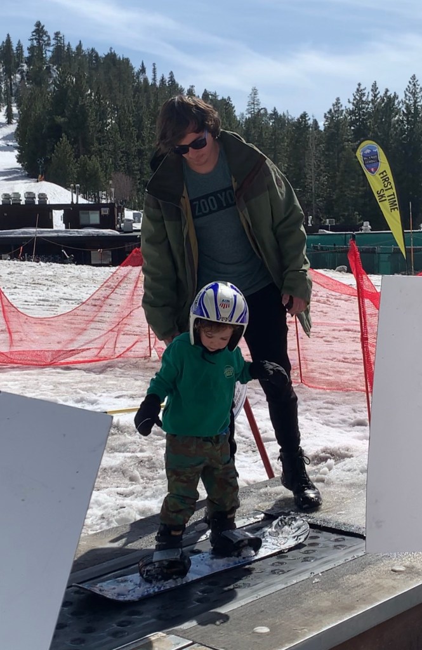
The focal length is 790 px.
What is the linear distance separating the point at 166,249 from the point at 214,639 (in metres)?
1.87

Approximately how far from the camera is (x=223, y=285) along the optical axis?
3.03 meters

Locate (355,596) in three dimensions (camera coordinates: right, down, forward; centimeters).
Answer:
(48, 90, 262)

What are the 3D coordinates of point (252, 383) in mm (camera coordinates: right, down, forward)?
(401, 565, 7727)

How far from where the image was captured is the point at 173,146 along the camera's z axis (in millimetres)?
3334

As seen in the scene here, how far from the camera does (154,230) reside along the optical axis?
12.0 feet

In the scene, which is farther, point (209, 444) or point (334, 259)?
point (334, 259)

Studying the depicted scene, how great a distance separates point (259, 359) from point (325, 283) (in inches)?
281

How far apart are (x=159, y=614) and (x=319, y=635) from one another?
56cm

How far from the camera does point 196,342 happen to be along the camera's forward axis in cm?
304

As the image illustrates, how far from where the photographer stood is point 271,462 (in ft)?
16.6

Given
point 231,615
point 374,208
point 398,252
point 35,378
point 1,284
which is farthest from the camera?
point 374,208

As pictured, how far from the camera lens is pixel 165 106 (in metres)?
3.35

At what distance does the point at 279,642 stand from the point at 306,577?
588 mm

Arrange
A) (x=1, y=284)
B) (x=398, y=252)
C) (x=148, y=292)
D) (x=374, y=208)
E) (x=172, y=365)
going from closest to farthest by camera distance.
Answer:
(x=172, y=365), (x=148, y=292), (x=1, y=284), (x=398, y=252), (x=374, y=208)

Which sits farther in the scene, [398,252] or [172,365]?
[398,252]

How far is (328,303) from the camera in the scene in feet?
36.6

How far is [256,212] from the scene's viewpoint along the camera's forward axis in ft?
11.4

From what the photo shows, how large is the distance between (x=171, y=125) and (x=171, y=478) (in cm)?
144

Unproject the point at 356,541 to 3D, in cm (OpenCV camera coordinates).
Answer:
(60, 88, 325)

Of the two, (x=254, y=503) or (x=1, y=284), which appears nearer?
(x=254, y=503)

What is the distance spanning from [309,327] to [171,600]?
5.16 ft

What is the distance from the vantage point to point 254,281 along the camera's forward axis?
3.63 meters
